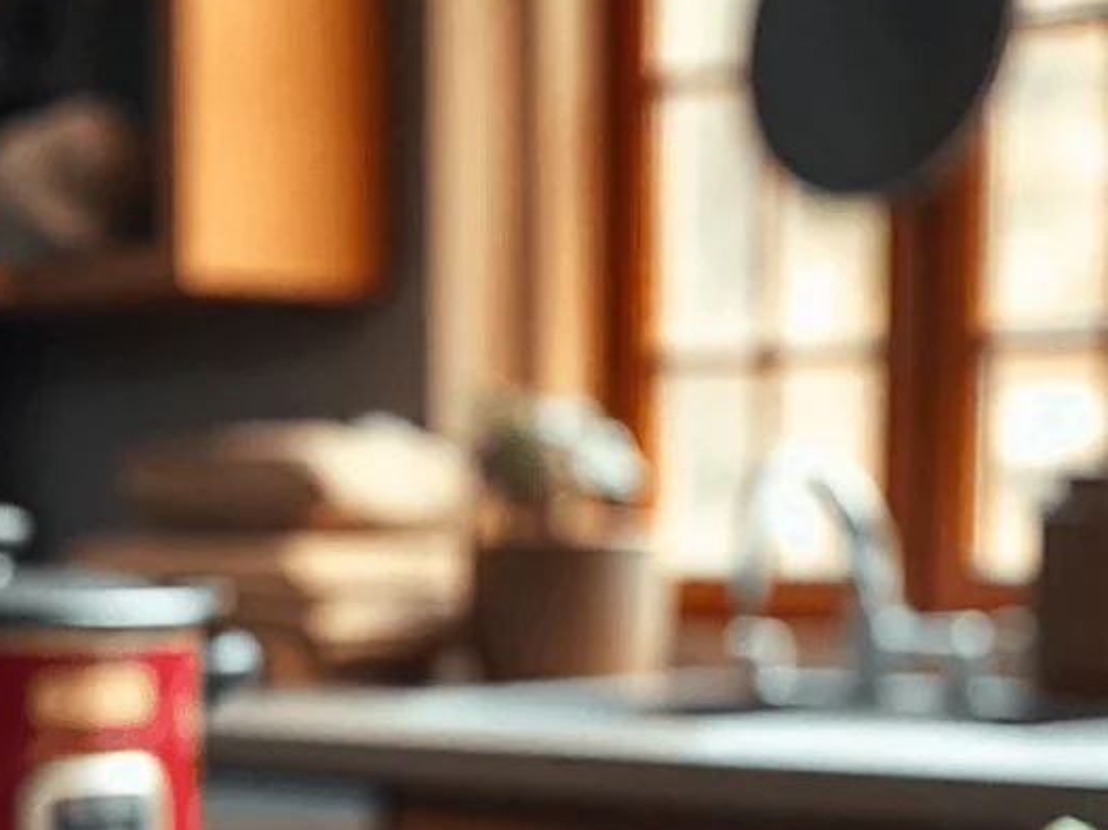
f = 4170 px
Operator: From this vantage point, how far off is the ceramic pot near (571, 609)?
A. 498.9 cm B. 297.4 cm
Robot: B
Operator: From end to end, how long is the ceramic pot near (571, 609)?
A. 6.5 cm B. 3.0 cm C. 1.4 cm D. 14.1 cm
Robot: D
